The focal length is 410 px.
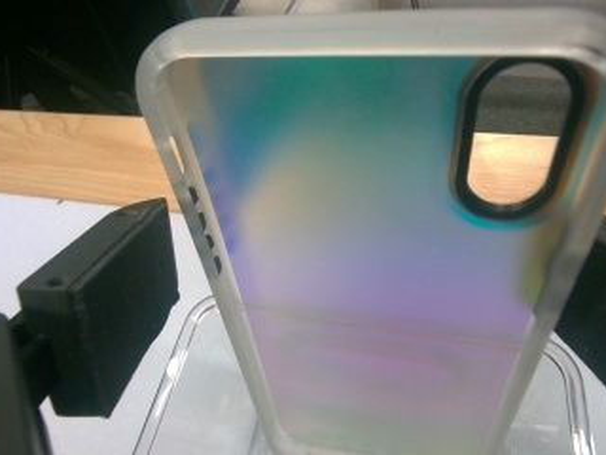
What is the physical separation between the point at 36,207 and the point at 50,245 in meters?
0.04

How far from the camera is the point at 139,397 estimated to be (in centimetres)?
18.3

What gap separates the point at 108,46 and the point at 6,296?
1093 millimetres

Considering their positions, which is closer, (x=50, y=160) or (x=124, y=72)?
(x=50, y=160)

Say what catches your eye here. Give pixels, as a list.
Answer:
- clear tray (173, 378)
- phone case (372, 236)

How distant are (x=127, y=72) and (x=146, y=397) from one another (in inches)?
47.24

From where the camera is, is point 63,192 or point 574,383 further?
point 63,192

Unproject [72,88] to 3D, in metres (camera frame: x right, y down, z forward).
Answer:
(-0.672, -0.407, 1.220)

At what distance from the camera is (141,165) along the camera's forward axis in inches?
11.98

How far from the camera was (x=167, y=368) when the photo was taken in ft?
0.62

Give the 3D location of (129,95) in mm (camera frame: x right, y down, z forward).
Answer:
(-517, -394, 1244)

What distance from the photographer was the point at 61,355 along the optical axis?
6.9 centimetres

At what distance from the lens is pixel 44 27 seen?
110.0 centimetres

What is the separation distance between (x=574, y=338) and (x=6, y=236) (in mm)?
296

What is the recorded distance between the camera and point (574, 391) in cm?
15.3

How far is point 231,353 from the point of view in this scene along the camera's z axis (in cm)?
18.6

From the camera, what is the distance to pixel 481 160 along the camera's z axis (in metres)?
0.27
